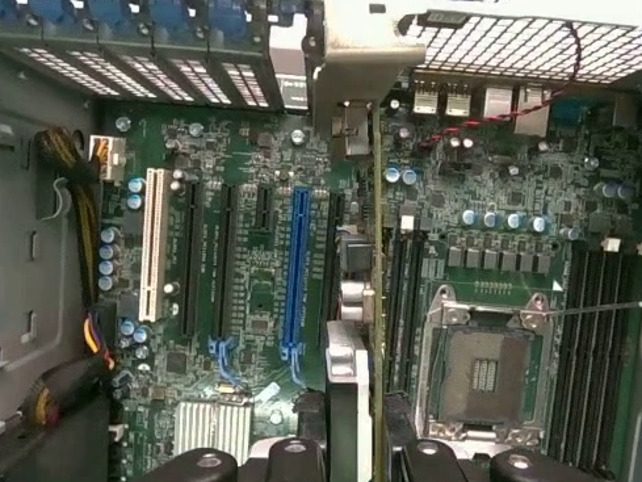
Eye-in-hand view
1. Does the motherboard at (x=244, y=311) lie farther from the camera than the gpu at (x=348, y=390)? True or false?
true
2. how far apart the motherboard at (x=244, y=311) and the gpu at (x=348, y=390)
~6.9 in
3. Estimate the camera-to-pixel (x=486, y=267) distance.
~11.7 in
